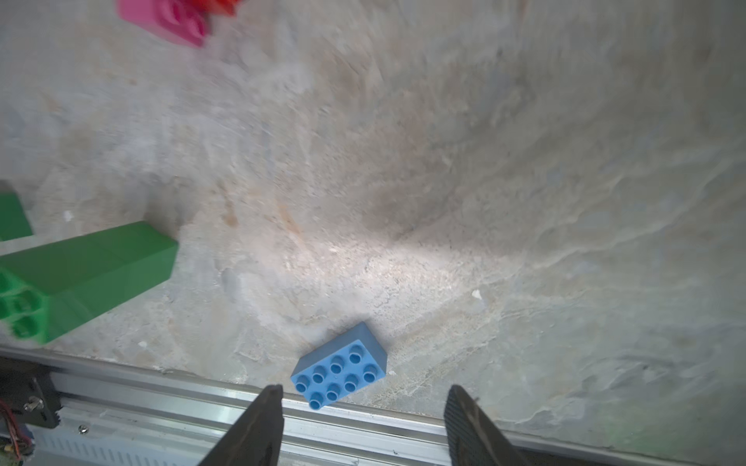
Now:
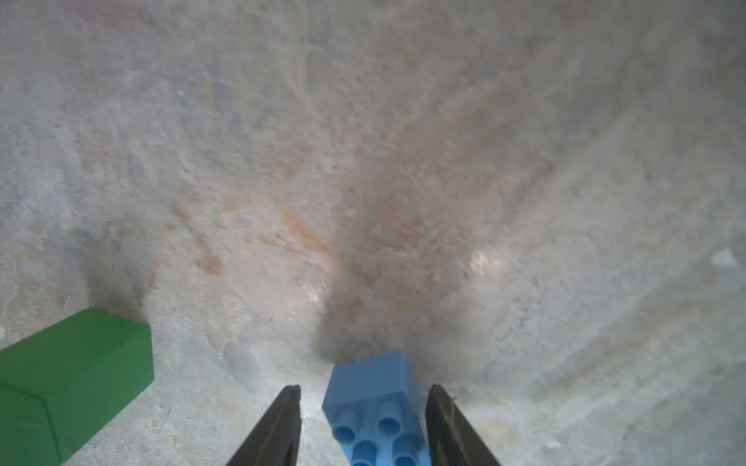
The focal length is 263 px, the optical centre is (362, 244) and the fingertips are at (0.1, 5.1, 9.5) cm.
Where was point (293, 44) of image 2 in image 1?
[308, 129]
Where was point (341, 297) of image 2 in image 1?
[300, 261]
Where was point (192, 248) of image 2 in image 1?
[222, 207]
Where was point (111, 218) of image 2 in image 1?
[178, 175]
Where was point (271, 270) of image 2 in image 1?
[264, 234]
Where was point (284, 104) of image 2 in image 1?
[296, 155]
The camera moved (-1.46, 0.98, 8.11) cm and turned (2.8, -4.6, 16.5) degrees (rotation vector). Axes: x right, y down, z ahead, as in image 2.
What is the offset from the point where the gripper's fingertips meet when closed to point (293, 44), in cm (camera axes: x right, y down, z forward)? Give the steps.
Match in image 1: (308, 129)
Lens distortion: small
Corrected for the turn = (308, 129) rotated by (-2.8, 4.6, -16.5) degrees = (303, 162)
Shift in y = 162 - 44 = 118 px
Pixels from centre = 162 - 244 = -82 px
Depth = (focal length · move down - pixels from centre · move ahead) / shift = (263 · 0.98 - (-82) · 8.11) / 118 = (257.74 - (-665.02)) / 118 = 922.76 / 118 = 7.8 cm
Right of the camera ≈ -2.0 cm
Down from the camera ≈ -5.6 cm
From the fingertips = (right, down, depth) - fingertips = (-2.0, -5.6, 7.8) - (0.1, 5.1, 9.5) = (-2.1, -10.7, -1.7) cm
Would closing now pinch that exact spot? no
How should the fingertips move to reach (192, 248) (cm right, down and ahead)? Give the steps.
Match in image 1: (222, 207)
Lens distortion: small
Corrected for the turn = (222, 207) rotated by (-2.8, 4.6, -16.5) degrees = (245, 258)
Shift in x = 245 - 192 = 53 px
Pixels from centre = 245 - 362 = -117 px
Depth = (focal length · move right - pixels from centre · move ahead) / shift = (263 · (-1.46) - (-117) · 8.11) / 53 = (-383.98 - (-948.87)) / 53 = 564.89 / 53 = 10.7 cm
Right of the camera = (x - centre x) · depth / focal length = (192 - 362) · 10.7 / 263 = -6.9 cm
Down from the camera = (y - centre y) · depth / focal length = (248 - 244) · 10.7 / 263 = 0.2 cm
From the fingertips = (right, down, depth) - fingertips = (-6.9, 0.2, 10.7) - (0.1, 5.1, 9.5) = (-7.0, -4.9, 1.2) cm
Would closing now pinch that exact spot? no
